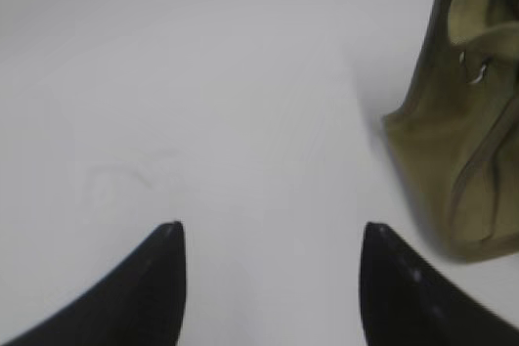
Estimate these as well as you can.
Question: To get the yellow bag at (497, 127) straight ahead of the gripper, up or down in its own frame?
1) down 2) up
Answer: 1

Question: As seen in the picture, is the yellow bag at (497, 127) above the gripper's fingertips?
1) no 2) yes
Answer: 2

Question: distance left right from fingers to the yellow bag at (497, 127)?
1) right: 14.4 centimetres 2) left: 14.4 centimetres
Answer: 1

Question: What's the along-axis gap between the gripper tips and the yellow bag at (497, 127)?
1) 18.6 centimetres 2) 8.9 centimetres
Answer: 1

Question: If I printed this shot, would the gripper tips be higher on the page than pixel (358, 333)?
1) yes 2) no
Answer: 1

